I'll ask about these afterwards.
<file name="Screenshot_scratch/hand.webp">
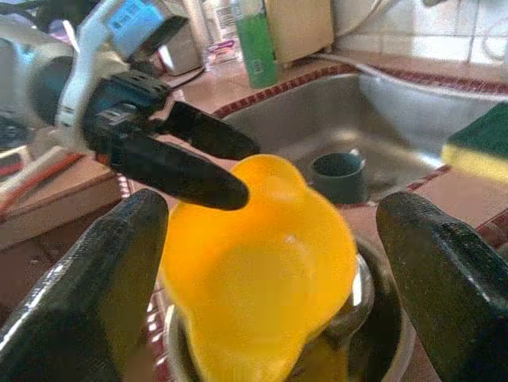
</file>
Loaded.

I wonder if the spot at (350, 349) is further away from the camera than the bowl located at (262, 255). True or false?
false

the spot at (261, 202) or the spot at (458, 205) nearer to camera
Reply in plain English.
It looks like the spot at (261, 202) is nearer.

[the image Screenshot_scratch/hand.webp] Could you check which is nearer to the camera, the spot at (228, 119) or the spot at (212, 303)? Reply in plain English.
It's the spot at (212, 303).

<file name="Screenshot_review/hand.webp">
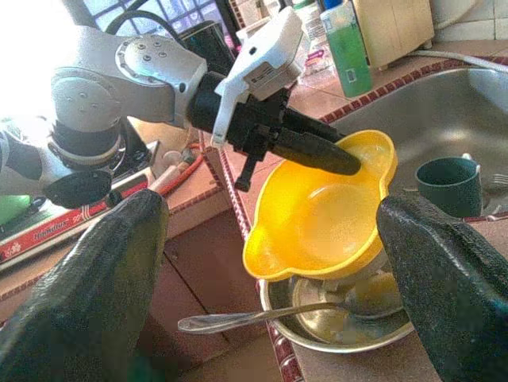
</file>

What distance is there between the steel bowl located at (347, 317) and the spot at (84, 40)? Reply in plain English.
Roughly 0.296 m in a straight line.

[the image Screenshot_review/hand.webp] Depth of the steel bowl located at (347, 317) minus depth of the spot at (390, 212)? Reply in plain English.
The steel bowl located at (347, 317) sits 0.168 m further back.

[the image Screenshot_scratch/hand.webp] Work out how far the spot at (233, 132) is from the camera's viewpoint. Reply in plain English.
0.241 m from the camera.

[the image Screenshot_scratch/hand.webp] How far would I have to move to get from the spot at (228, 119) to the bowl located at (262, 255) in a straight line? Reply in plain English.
Somewhere around 0.440 m.

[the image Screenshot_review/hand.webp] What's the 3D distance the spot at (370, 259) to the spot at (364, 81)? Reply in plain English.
I get 0.510 m.

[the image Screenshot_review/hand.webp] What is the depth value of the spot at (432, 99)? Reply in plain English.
Somewhere near 0.618 m.

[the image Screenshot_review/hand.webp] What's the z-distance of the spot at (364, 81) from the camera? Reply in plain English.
About 0.635 m.

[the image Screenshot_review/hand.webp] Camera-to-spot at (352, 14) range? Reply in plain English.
Around 0.590 m.

